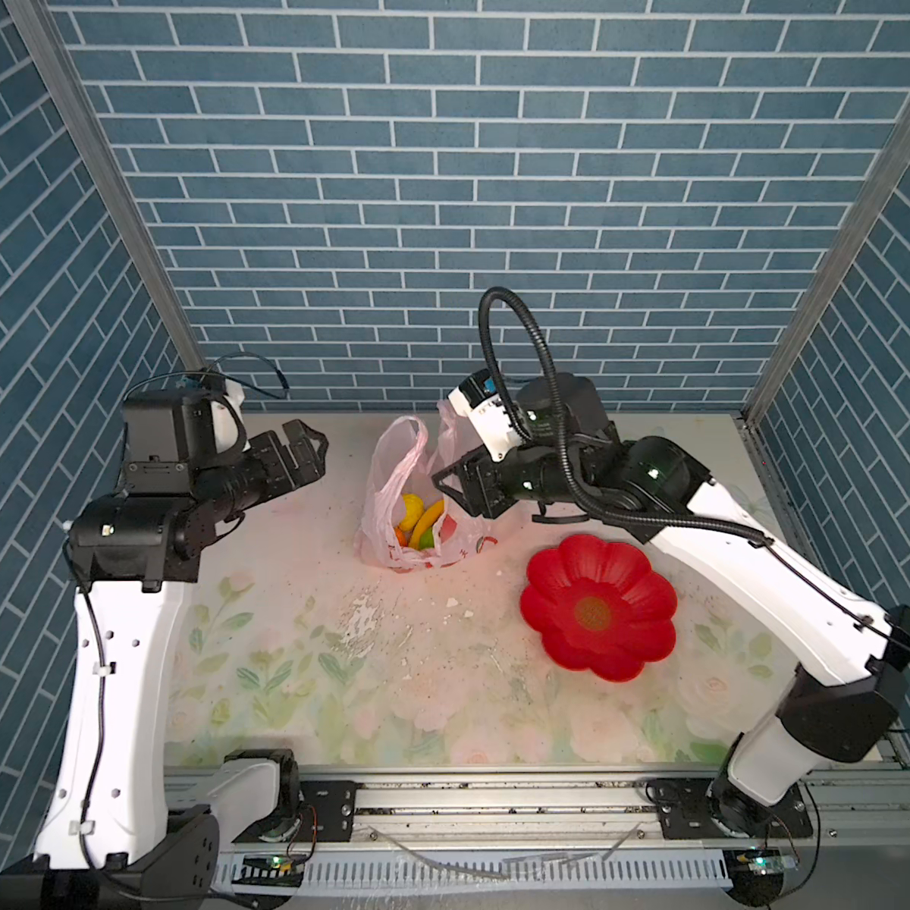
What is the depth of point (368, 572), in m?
0.98
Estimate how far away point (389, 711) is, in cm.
84.1
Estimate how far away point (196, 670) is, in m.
0.88
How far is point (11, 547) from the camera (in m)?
0.69
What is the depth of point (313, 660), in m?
0.89
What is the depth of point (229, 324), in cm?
109.1
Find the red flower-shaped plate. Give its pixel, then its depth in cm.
(599, 607), 94.7 cm
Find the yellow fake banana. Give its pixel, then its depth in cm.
(413, 519), 101.1 cm
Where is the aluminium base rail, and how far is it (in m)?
(609, 838), 0.744 m
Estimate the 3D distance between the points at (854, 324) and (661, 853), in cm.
88.4
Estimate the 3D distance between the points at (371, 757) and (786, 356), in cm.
107.4
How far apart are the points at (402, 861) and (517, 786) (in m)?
0.18
